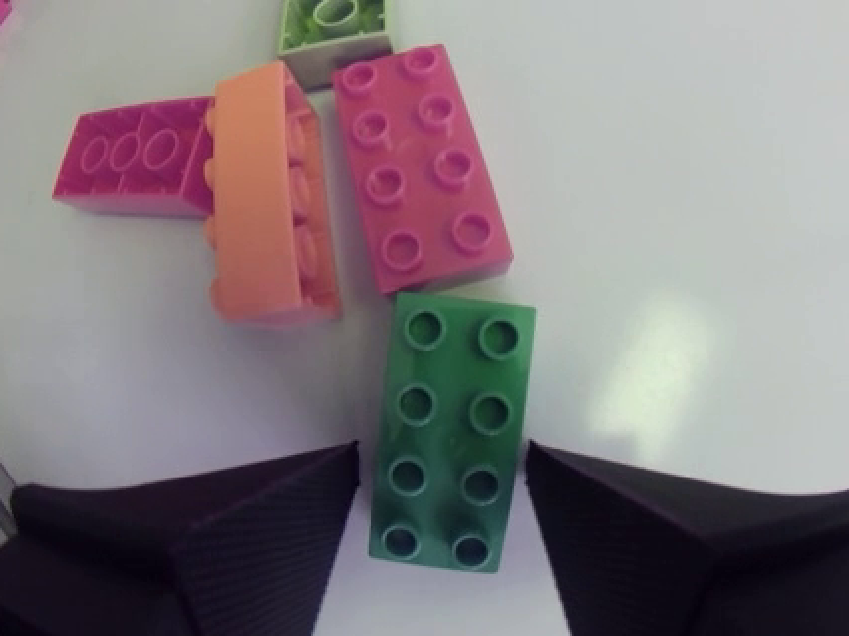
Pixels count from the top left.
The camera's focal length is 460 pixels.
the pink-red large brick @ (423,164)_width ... 3.1 cm
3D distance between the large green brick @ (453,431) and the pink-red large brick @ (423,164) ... 6.2 cm
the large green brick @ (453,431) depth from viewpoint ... 10.1 cm
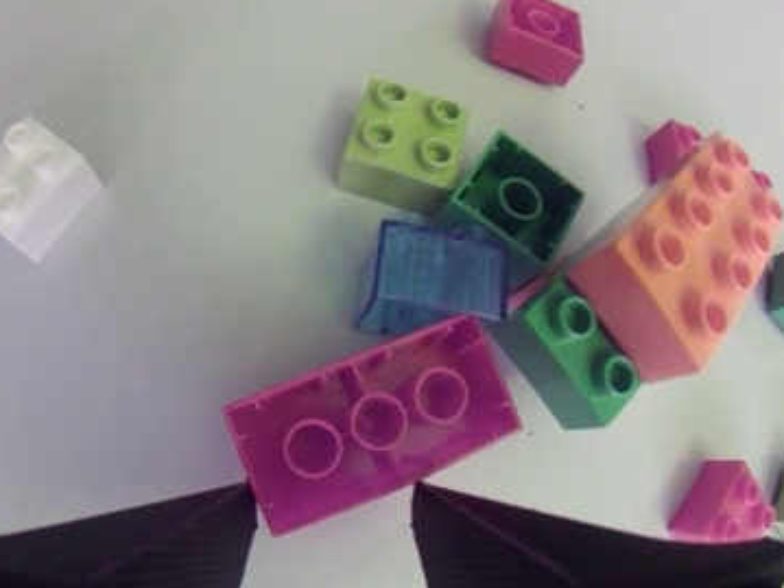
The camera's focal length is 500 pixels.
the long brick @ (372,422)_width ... 3.0 cm
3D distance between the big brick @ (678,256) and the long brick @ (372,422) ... 7.2 cm
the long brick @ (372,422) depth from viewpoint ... 10.6 cm
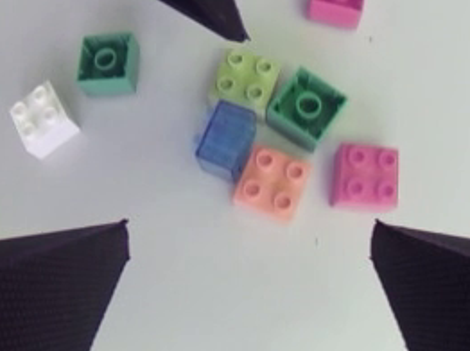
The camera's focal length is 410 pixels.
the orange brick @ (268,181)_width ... 3.1 cm
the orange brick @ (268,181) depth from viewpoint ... 19.8 cm
